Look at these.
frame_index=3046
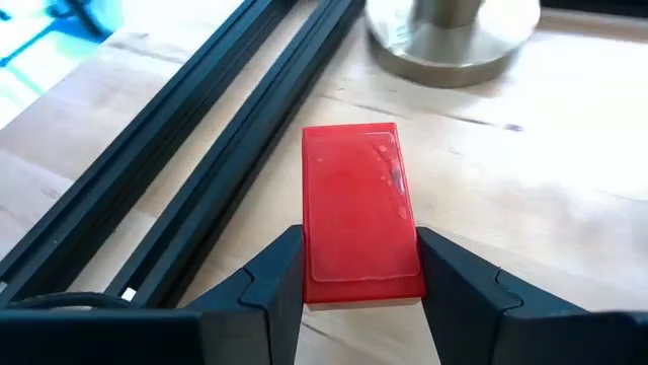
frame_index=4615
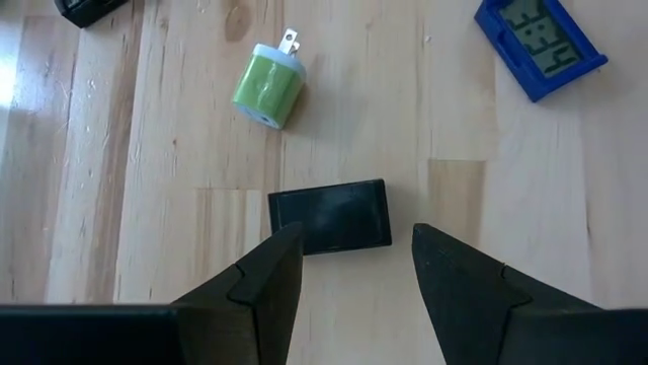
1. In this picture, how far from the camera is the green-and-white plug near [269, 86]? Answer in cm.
About 16.9 cm.
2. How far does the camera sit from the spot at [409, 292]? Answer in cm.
About 17.7 cm.
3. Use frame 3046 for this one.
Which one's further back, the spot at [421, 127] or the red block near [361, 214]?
The spot at [421, 127].
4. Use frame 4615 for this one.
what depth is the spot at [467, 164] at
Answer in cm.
About 18.2 cm.
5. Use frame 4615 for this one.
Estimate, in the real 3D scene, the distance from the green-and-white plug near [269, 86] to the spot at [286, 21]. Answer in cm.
About 6.3 cm.
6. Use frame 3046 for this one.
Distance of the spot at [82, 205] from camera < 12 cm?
No.
